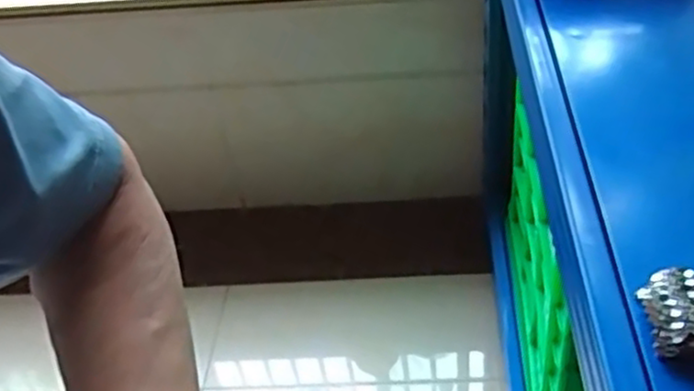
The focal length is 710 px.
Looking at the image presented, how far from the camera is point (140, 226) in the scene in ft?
1.154

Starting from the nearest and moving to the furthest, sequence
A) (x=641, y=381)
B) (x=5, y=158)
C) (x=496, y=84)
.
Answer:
1. (x=5, y=158)
2. (x=641, y=381)
3. (x=496, y=84)

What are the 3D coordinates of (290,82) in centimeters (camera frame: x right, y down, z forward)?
(-9.9, -20.6, 127.8)

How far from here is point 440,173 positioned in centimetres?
138.4

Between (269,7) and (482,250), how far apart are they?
22.79 inches

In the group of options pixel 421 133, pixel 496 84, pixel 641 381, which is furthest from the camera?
pixel 421 133

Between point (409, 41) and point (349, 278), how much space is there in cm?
44.0

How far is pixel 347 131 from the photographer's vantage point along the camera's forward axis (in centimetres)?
137.0

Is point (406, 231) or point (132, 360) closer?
point (132, 360)

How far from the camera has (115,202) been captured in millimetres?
352

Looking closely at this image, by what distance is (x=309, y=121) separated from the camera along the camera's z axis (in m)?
1.357

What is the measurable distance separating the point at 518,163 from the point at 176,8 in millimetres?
620

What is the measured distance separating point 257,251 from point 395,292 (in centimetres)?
27.7

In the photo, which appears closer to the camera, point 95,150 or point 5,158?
point 5,158

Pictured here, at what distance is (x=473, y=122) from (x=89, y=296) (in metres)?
1.037

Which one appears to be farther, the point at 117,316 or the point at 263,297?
the point at 263,297

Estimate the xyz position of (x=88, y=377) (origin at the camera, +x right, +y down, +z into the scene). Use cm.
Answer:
(-11.1, 7.8, 32.4)

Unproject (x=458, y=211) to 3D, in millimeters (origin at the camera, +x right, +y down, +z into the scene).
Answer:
(220, 29, 1377)

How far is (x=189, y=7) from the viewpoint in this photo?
3.917ft

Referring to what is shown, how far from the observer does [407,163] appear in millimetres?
1398

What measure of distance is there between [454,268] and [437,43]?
411 millimetres

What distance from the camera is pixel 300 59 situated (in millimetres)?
1239

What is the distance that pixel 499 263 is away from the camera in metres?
1.246
